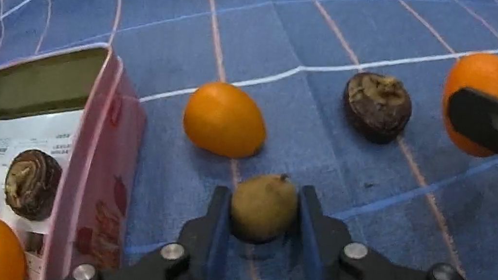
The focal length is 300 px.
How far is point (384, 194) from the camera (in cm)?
12.7
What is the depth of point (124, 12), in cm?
23.7
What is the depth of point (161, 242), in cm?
11.5
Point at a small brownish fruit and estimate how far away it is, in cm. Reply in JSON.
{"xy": [264, 211], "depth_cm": 10.3}
